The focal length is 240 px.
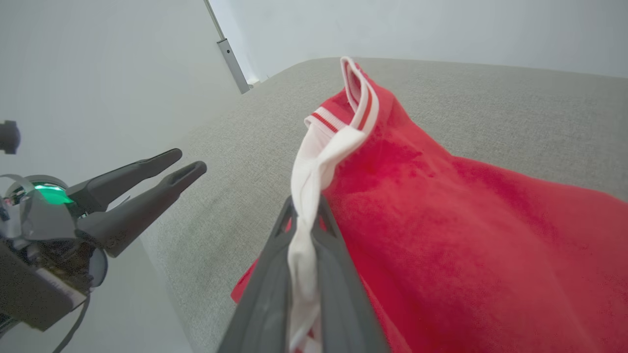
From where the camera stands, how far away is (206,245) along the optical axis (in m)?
0.240

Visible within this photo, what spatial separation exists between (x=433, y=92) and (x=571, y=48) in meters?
0.300

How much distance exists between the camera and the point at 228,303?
18.8cm

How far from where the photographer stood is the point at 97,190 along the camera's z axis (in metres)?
0.181

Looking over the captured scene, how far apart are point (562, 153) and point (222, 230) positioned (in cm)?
29.6

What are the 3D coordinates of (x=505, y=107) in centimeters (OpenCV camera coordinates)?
(18.9, -8.8, 23.3)

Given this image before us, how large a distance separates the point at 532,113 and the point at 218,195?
330 mm

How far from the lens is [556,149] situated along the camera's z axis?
178 millimetres

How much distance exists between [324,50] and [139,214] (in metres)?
0.717

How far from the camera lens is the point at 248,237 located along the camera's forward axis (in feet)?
0.729

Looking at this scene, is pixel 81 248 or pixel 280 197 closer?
pixel 81 248

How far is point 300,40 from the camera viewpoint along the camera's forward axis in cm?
73.8

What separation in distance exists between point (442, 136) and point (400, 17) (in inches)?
17.65

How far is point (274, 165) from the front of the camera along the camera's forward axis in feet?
0.919

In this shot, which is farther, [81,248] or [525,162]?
[525,162]

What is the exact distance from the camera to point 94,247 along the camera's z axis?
5.69 inches

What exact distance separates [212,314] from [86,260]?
91 mm

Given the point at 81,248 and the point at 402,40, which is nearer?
the point at 81,248

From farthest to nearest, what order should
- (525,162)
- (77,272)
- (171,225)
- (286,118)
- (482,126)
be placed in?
1. (286,118)
2. (171,225)
3. (482,126)
4. (525,162)
5. (77,272)

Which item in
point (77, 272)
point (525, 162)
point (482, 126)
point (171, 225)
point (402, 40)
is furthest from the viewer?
point (402, 40)

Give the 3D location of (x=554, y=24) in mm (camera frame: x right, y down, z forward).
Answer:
(387, -277, 361)

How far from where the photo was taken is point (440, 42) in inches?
19.45

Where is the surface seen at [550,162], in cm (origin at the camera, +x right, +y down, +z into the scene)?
(17.4, -2.5, 17.1)
